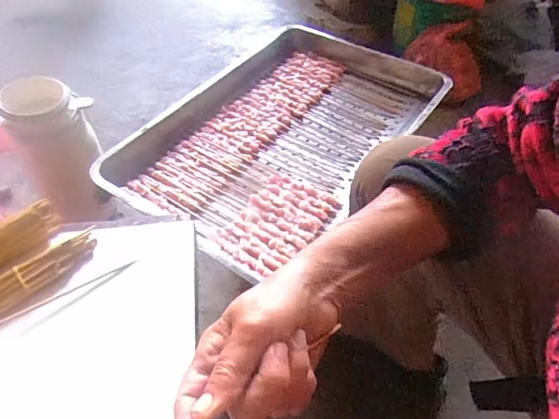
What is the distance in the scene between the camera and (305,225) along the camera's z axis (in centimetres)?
64.3

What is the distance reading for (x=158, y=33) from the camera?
47.76 inches

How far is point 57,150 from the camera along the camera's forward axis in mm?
753

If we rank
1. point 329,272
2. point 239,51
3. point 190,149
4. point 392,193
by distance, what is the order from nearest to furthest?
point 329,272
point 392,193
point 190,149
point 239,51

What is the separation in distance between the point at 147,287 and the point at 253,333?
0.625 ft

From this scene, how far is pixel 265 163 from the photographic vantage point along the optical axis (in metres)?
0.72

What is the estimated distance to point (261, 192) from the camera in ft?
2.21

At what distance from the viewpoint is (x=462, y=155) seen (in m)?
0.35

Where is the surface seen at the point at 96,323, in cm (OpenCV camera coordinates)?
(-16.4, 10.2, 39.3)

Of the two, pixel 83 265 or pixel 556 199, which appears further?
pixel 83 265

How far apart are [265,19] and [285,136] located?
1.969 feet

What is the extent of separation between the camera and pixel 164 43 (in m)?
1.20

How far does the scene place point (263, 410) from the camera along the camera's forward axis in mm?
252

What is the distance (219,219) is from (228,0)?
0.72m

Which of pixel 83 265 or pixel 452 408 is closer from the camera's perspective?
pixel 83 265

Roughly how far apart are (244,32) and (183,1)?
0.593 ft

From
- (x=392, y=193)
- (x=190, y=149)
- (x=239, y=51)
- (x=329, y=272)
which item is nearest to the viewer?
(x=329, y=272)

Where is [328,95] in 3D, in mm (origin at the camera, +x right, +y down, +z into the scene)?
(94, -219, 828)

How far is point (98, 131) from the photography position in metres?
1.04

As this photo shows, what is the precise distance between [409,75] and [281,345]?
749 millimetres

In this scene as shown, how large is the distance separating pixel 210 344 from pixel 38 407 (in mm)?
188

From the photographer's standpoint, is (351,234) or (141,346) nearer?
(351,234)

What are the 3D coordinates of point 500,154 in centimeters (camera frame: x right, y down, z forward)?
(17.1, -4.2, 33.4)
